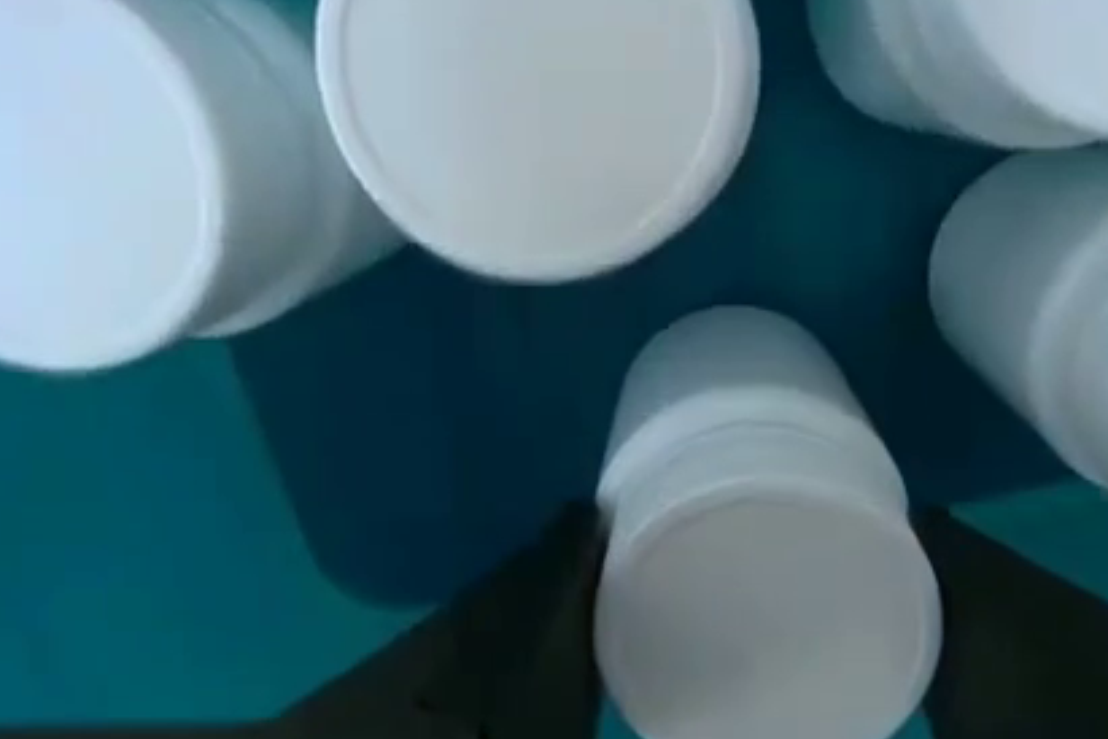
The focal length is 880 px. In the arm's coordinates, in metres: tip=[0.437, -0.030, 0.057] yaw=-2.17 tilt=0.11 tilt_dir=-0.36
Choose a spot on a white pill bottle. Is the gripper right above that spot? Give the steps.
White pill bottle: pixel (748, 570)
Where the gripper would land: (756, 543)
Offset right in the picture ≈ -0.002 m
Offset up in the picture ≈ 0.008 m (measured in the arm's xy plane; from this camera angle, the point appears below the landing spot)
Picture right, in the arm's axes = (cos(yaw), sin(yaw)) = (cos(-2.17), sin(-2.17)) = (-0.564, -0.826)
Picture up, in the arm's axes = (-sin(yaw), cos(yaw)) = (0.826, -0.564)
Move = offset right · picture right + offset up · picture up = -0.002 · (-0.564, -0.826) + 0.008 · (0.826, -0.564) = (0.008, -0.003) m
New position = tip + move = (0.437, -0.030) + (0.008, -0.003) = (0.445, -0.033) m
Length of the move = √(0.008² + (-0.003)²) = 0.009 m
Lined up (within 0.02 m)? 0.009 < 0.02, so yes
